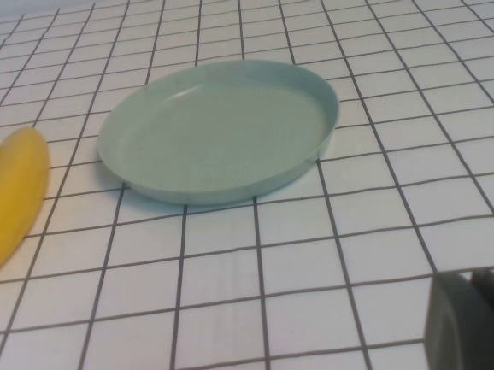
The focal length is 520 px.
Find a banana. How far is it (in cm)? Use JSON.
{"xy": [23, 151], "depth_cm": 37.7}
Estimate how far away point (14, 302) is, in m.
0.314
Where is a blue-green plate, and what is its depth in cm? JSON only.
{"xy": [217, 132], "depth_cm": 41.8}
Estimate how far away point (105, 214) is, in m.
0.366
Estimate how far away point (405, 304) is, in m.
0.279
